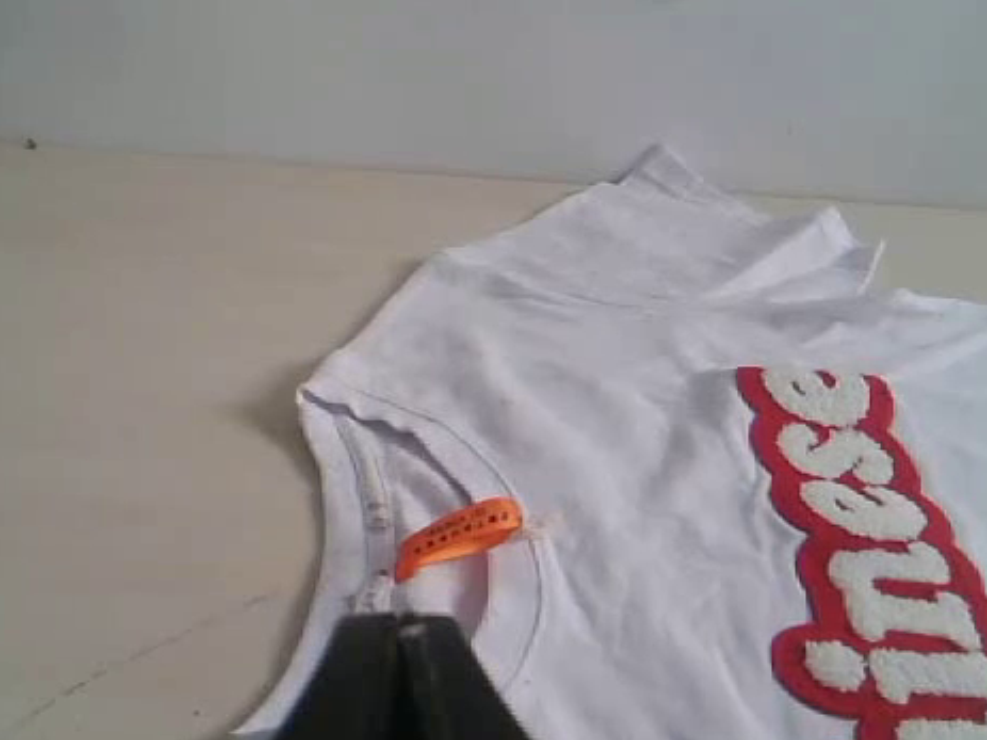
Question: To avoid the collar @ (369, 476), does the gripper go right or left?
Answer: right

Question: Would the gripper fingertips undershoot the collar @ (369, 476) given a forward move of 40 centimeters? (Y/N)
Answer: N

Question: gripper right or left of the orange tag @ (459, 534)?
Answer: left

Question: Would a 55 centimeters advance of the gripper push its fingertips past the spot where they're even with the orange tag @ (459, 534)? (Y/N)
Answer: Y

